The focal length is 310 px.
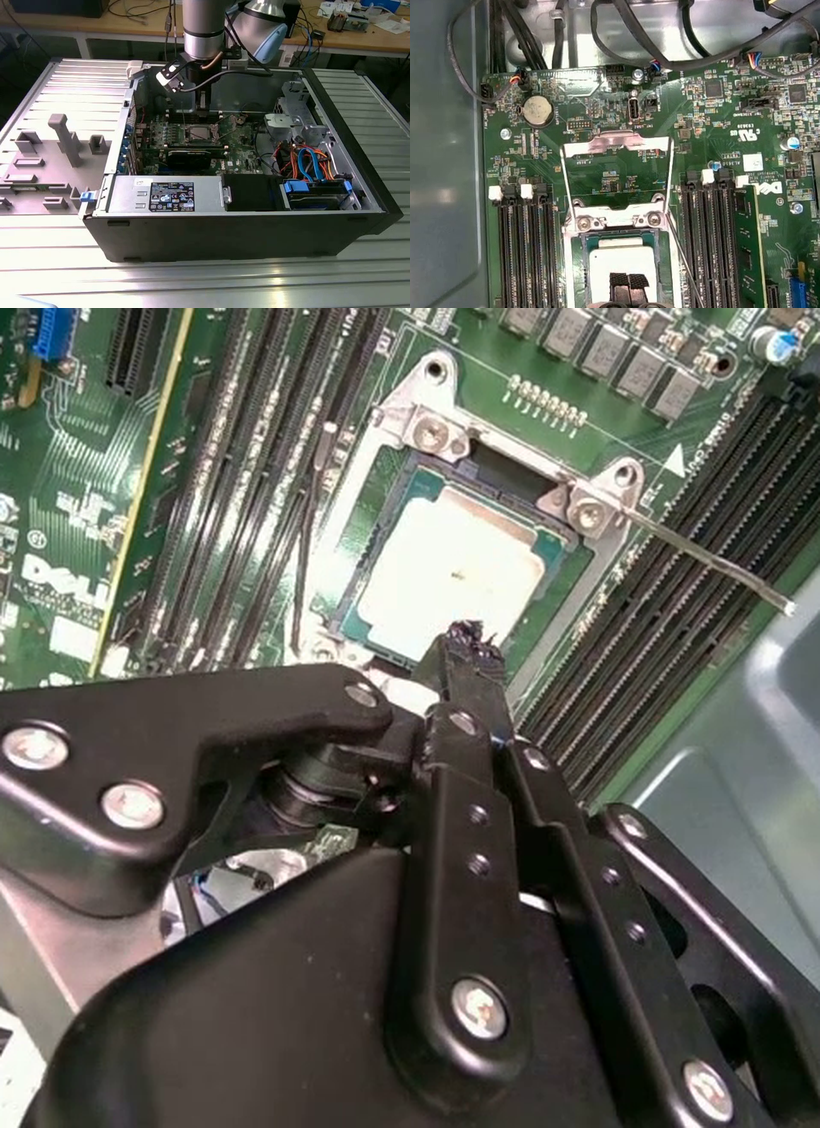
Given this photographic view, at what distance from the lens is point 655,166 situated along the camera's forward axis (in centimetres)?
21.1

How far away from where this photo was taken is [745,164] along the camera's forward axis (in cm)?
21.2

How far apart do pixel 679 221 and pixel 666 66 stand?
102 millimetres

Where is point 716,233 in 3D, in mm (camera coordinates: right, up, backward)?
(67, -52, -205)

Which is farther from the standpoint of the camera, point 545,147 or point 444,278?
point 545,147

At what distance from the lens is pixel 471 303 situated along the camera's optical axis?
181mm

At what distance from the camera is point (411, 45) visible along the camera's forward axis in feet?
0.461

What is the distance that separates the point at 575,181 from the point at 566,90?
64 mm

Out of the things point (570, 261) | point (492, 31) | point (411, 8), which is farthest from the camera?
point (492, 31)

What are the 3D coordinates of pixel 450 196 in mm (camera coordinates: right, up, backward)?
(-92, -24, -168)

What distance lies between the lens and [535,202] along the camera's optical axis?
0.200m

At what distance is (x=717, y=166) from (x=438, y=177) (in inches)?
6.56

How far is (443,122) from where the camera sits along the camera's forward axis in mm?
166

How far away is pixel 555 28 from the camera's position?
23.3 centimetres

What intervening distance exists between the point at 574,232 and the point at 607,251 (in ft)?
0.086

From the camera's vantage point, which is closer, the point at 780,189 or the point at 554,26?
the point at 780,189

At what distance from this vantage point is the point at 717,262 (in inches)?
8.02

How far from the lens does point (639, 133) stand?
21.3cm

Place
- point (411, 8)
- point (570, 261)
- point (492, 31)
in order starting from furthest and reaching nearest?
point (492, 31), point (570, 261), point (411, 8)

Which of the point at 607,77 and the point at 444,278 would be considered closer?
the point at 444,278

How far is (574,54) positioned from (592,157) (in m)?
0.082

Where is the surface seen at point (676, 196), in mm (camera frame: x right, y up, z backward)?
(41, -29, -209)

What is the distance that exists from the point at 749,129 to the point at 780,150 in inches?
1.00
